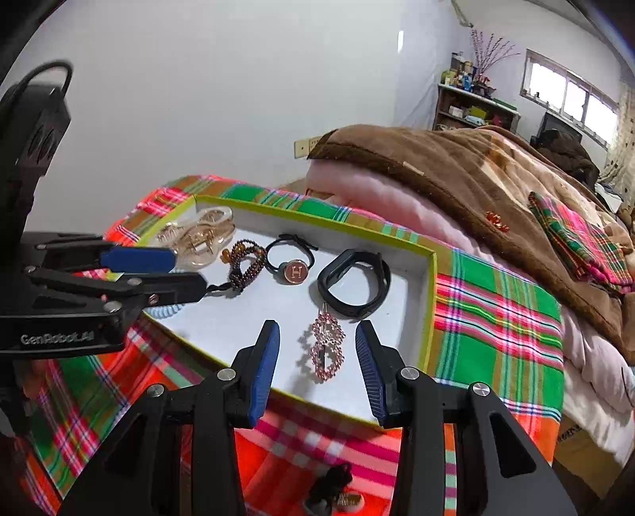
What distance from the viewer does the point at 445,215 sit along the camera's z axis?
334 mm

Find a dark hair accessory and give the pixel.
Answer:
[333,488]

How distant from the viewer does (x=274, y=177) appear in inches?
43.61

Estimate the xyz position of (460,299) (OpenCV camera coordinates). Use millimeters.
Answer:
(136, 31, 199)

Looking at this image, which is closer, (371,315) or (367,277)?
(371,315)

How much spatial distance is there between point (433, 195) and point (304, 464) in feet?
1.22

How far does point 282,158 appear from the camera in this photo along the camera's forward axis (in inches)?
42.35

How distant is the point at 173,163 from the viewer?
0.74 meters

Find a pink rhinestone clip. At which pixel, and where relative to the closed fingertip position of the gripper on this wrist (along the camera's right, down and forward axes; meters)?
(326, 347), offset (0.006, 0.023, 0.041)

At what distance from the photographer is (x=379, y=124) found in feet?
4.42

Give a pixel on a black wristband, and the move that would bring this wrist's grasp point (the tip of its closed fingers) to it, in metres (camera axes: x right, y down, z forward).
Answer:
(353,284), offset (0.032, -0.021, 0.083)

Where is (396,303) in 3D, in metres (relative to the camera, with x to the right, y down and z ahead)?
(0.068, 0.032, 0.198)

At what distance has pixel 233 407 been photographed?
6.6cm

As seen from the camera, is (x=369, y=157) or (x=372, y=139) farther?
(x=372, y=139)

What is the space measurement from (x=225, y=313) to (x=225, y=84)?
2.971 feet

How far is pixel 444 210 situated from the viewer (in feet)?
1.10

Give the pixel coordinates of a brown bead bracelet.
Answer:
(244, 264)

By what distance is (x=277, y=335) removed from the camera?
11.4 cm

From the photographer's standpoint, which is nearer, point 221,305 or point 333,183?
point 221,305

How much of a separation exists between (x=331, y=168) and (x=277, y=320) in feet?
1.11

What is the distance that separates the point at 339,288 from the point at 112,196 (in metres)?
0.91
